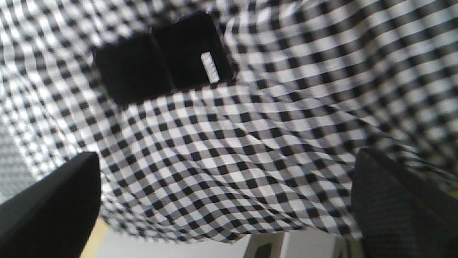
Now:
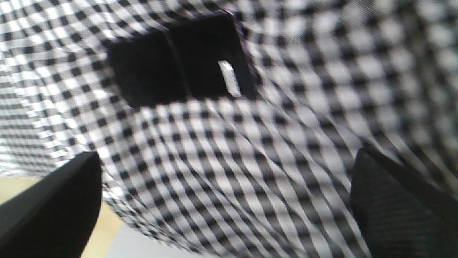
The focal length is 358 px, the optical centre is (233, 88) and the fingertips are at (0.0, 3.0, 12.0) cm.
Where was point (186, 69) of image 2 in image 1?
[169, 65]
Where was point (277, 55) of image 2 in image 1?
[250, 41]
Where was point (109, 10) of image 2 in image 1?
[98, 15]
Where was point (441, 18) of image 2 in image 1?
[378, 7]
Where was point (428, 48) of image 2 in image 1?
[370, 30]
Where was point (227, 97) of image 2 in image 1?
[208, 85]
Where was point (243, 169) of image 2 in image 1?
[227, 147]
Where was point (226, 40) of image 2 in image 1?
[205, 34]
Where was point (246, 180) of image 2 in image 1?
[230, 157]
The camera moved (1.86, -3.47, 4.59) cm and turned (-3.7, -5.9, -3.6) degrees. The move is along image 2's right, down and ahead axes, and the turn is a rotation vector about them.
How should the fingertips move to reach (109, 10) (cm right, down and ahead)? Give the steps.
Same point in image 1: (98, 15)
Lens distortion: small
Corrected for the turn = (98, 15) rotated by (3.7, 5.9, 3.6) degrees = (142, -14)
Disparity in x = 142 - 109 = 33 px
Pixels from centre = 142 - 233 = -91 px
Depth = (focal length · move right - pixels from centre · move ahead) / disparity = (358 · 1.86 - (-91) · 4.59) / 33 = (665.88 - (-417.69)) / 33 = 1083.57 / 33 = 32.8 cm
Right of the camera = (x - centre x) · depth / focal length = (109 - 233) · 32.8 / 358 = -11.4 cm
Down from the camera = (y - centre y) · depth / focal length = (10 - 88) · 32.8 / 358 = -7.1 cm
Offset = (right, down, depth) - fingertips = (-11.4, -7.1, 32.8) - (0.0, 3.0, 12.0) = (-11.4, -10.1, 20.8) cm
Between the fingers? no
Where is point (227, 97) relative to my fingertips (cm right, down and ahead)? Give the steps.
Same point in image 1: (208, 85)
Lens distortion: small
Corrected for the turn = (208, 85) rotated by (3.7, 5.9, 3.6) degrees = (246, 61)
Disparity in y = 61 - 97 = -36 px
Pixels from centre = 61 - 88 = -27 px
Depth = (focal length · move down - pixels from centre · move ahead) / disparity = (358 · (-3.47) - (-27) · 4.59) / (-36) = (-1242.26 - (-123.93)) / (-36) = -1118.33 / (-36) = 31.1 cm
Right of the camera = (x - centre x) · depth / focal length = (227 - 233) · 31.1 / 358 = -0.5 cm
Down from the camera = (y - centre y) · depth / focal length = (97 - 88) · 31.1 / 358 = 0.8 cm
Offset = (right, down, depth) - fingertips = (-0.5, 0.8, 31.1) - (0.0, 3.0, 12.0) = (-0.5, -2.2, 19.1) cm
Between the fingers? no
